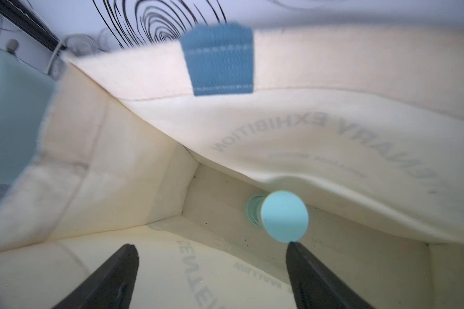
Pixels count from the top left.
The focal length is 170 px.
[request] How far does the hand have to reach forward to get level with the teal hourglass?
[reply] 5.9 centimetres
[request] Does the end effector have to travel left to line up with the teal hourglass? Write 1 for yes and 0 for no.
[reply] 0
